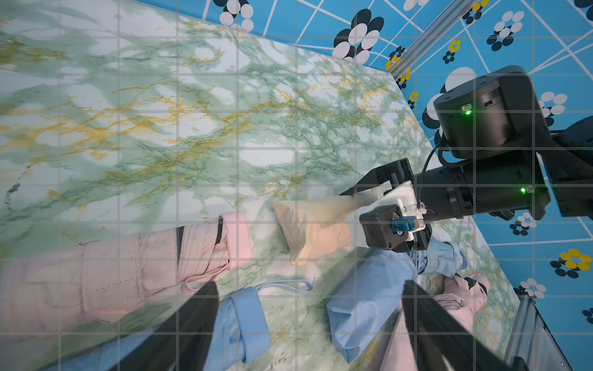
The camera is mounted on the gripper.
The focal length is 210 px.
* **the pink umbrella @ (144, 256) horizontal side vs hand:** Left
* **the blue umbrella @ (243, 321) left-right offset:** 5.6 cm left
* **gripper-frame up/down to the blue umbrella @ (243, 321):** 10.6 cm down
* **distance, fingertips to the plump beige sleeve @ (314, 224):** 15.0 cm
